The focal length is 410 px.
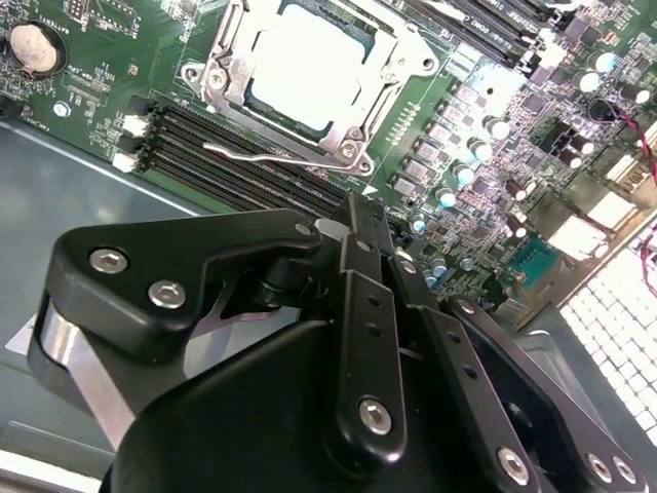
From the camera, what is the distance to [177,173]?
0.210m

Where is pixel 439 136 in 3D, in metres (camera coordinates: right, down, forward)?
(0.053, -0.051, 0.192)

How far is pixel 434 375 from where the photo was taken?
0.084 m

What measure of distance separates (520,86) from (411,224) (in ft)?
0.273

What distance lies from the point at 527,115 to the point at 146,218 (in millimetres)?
193

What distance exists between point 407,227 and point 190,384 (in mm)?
171

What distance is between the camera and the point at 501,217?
22.0 cm

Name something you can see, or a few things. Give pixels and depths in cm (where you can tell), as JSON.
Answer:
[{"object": "cpu cover", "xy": [222, 86], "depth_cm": 18.6}, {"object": "thin wire locking lever", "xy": [253, 158]}]

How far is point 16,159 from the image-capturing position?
19.7 centimetres

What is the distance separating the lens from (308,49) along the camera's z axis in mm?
175

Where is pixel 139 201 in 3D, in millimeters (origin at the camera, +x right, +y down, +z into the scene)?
(-96, -22, 206)

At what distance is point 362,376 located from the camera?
0.229 feet

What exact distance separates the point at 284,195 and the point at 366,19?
0.092 m

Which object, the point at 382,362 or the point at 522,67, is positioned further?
the point at 522,67

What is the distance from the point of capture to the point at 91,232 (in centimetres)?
7.6

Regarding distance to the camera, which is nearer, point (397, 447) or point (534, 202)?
point (397, 447)

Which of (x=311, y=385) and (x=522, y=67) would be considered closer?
(x=311, y=385)

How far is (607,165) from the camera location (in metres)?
0.193
